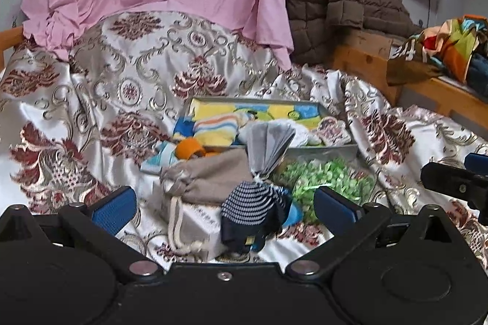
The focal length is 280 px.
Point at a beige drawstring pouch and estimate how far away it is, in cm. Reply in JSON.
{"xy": [210, 176], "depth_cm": 34.0}
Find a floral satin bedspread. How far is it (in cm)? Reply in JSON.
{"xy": [74, 126], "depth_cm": 38.3}
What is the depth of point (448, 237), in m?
0.063
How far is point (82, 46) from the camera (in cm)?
70.1
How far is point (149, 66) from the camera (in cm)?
68.1
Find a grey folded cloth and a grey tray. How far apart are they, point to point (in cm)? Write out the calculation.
Grey folded cloth: at (267, 142), depth: about 43.9 cm
Grey tray: at (336, 151), depth: about 47.8 cm
Offset in the image plane: about 13.7 cm
Depth offset = 47.8 - 43.9 = 3.9 cm
Total distance = sqrt(offset in the image plane^2 + depth offset^2) = sqrt(13.7^2 + 3.9^2) = 14.2 cm
